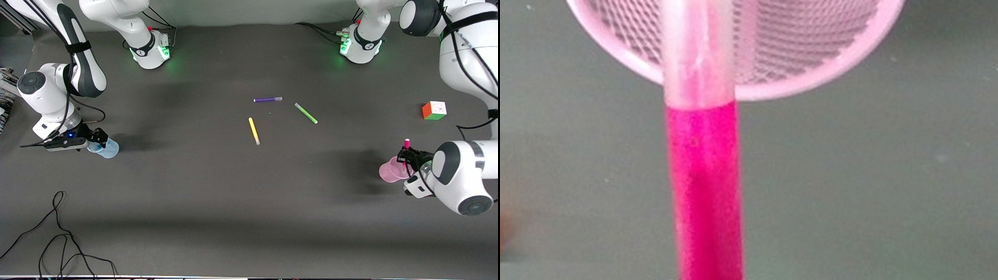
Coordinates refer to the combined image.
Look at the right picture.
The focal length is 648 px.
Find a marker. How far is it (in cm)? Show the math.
Location: (710, 215)
Edges: (674, 199), (741, 196)
Apparent size = √((741 − 674)² + (199 − 196)²) = 67 px
Physical size ≈ 1.4 cm
Distance = focal length × physical size / apparent size = 648 × 1.4 / 67 = 13.5 cm
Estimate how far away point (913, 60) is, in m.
0.307
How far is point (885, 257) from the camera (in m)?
0.439
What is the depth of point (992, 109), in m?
0.328
